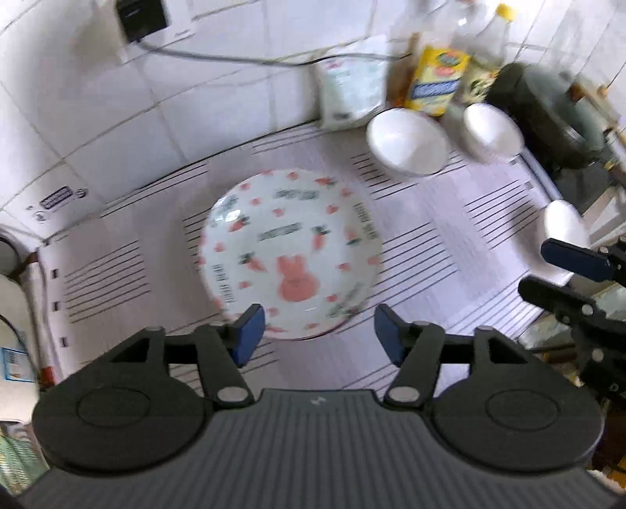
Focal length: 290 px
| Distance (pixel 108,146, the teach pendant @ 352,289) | not in the image |
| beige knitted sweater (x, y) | no beige knitted sweater visible |
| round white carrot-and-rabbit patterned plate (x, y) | 290,251 |
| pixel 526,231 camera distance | 39.9 centimeters |
